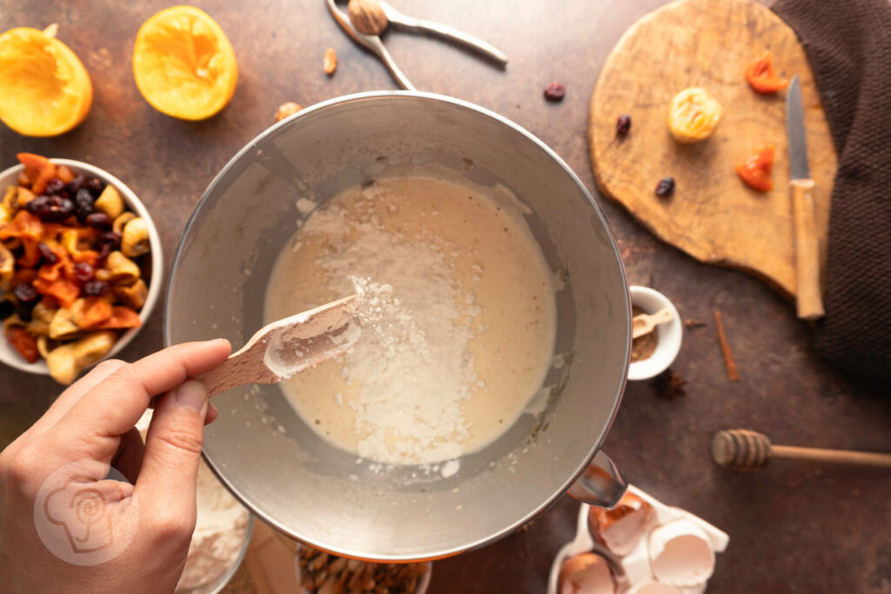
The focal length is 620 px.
Q: Is it the small white bowl near <662, 331> or the knife that's larger?
A: The knife.
Q: If you stretched a string from the small white bowl near <662, 331> straight to the knife near <802, 210>, how long would it be?
A: Around 126mm.
Q: what is distance of the small white bowl near <662, 331> to the camera
A: Around 411mm.
